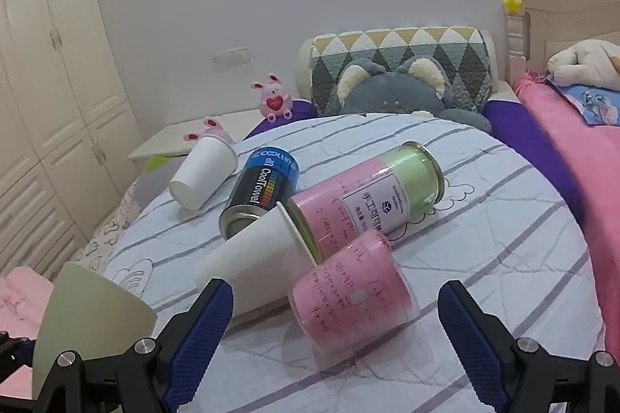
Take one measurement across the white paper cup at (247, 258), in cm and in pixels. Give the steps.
Actual size ≈ 5.8 cm
Endpoints: (232, 236), (277, 300)
Size in the image = √((277 − 232)² + (300 − 236)²) = 78 px
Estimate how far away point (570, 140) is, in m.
0.624
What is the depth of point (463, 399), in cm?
14.7
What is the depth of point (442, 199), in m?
0.308
